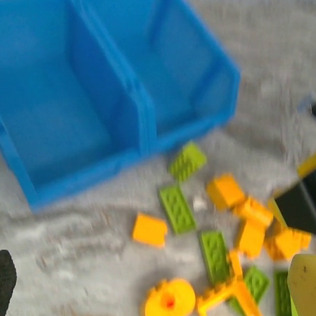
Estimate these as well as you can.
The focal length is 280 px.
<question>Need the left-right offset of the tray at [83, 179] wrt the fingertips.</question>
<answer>0.073 metres left.</answer>
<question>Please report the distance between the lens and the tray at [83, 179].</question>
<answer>Around 0.322 metres.</answer>
